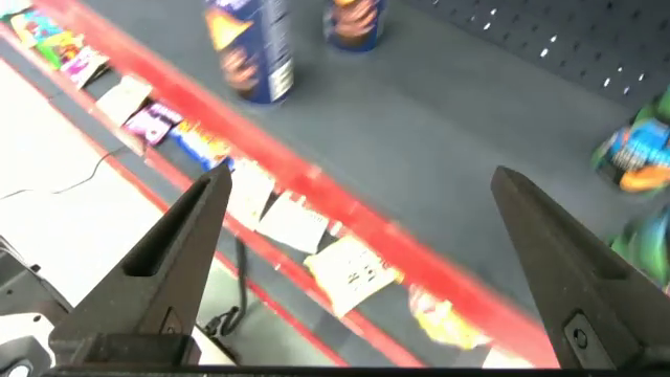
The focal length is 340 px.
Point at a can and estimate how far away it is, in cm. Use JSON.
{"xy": [352, 16], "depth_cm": 36.4}
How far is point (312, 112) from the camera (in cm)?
35.0
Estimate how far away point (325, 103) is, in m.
0.358
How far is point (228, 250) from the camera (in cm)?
109.7
